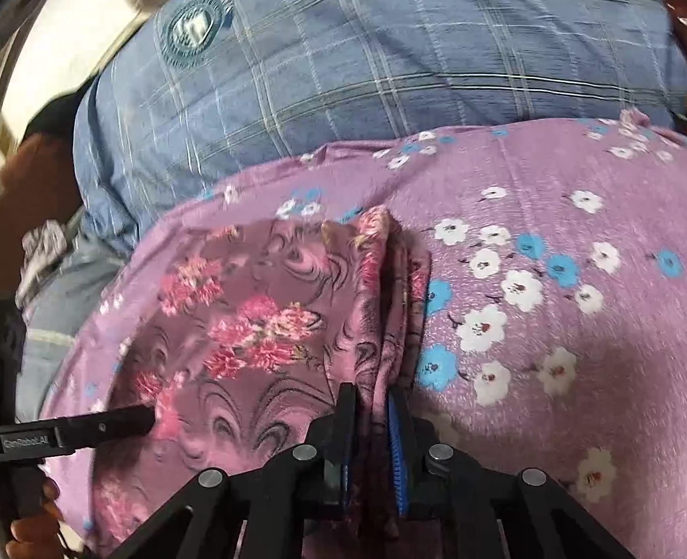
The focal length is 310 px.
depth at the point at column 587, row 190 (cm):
16.1
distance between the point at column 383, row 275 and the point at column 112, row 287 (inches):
20.5
